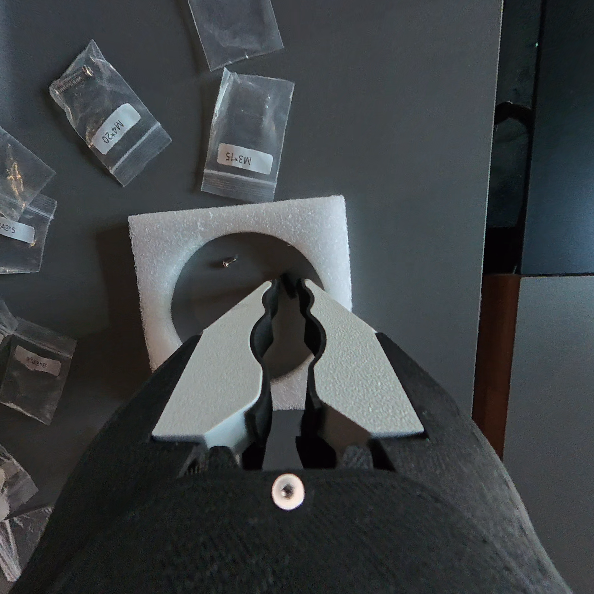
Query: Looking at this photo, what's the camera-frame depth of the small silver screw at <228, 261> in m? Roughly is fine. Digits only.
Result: 0.16
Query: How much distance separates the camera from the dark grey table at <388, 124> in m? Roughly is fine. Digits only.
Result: 0.15
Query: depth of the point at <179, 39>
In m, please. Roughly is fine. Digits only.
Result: 0.14
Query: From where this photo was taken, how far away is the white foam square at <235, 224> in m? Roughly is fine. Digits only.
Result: 0.14
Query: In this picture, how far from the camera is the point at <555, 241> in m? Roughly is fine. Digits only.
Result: 0.15
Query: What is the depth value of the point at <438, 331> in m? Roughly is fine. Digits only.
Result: 0.16
